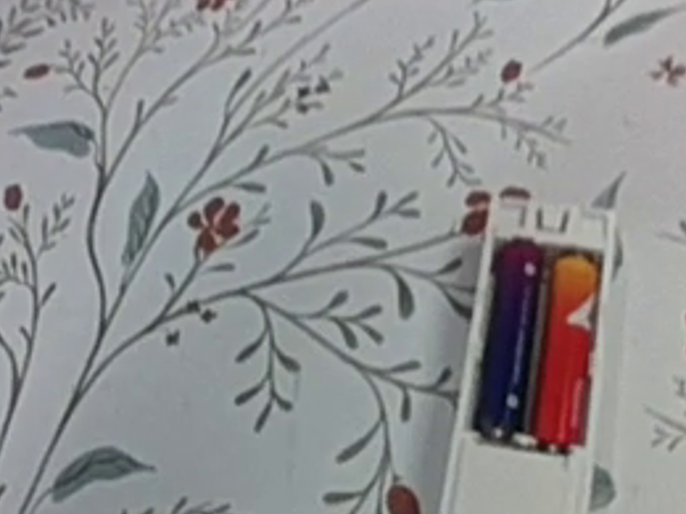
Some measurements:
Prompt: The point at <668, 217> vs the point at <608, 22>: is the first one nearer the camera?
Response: Yes.

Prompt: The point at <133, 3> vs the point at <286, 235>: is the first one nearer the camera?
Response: No.

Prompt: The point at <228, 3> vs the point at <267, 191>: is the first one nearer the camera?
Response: No.

